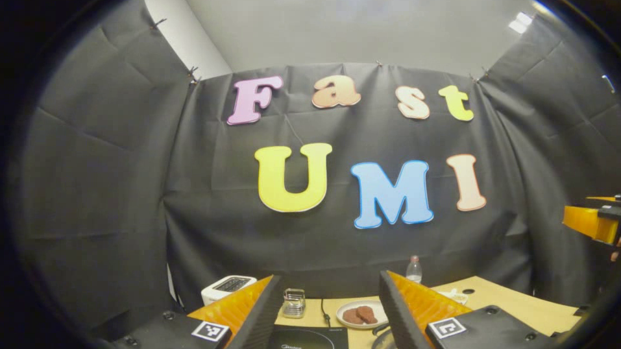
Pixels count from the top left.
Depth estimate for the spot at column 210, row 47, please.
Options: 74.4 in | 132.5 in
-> 74.4 in
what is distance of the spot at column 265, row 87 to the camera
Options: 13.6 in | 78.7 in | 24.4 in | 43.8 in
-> 43.8 in
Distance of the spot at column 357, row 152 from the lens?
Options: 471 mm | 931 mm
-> 931 mm
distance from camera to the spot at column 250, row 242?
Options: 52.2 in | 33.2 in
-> 33.2 in
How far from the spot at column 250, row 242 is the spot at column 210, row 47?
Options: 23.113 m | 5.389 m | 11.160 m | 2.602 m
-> 2.602 m
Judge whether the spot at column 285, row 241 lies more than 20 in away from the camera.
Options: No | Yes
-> Yes
